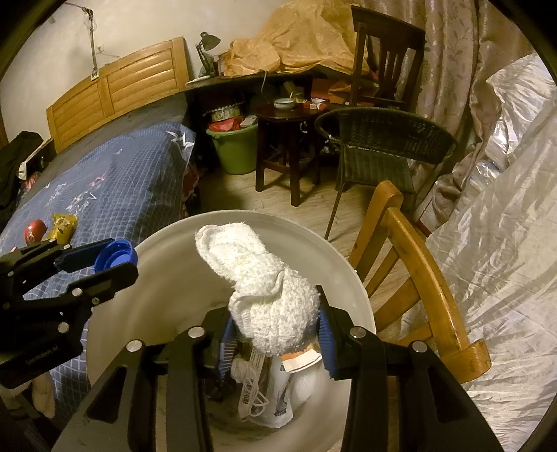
Let me know the depth of the point at <257, 270>. In centimetres, please. Answer in JSON.
Answer: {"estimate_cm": 9.6}
Tell me the distance from the viewpoint to the point at <364, 179>. In centimetres, please. Answer in JSON.
Answer: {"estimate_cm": 78.0}
How much distance lies between the point at <407, 183> and the point at <257, 270>, point to point? In centimetres, please. Answer in JSON.
Answer: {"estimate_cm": 89.2}
What's the depth to the point at <407, 183>? In centimetres, please. Answer in JSON.
Answer: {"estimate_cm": 75.7}
How far back from the lens is the point at <362, 331>? In centimetres, please. Answer in JSON.
Answer: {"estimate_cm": 7.3}
Distance of the point at <120, 198> from the lens? In centimetres, please. Answer in JSON.
Answer: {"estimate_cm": 32.9}
How far is the point at <324, 60> located from the point at <364, 179>? In centimetres, please. Answer in JSON.
Answer: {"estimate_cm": 76.6}
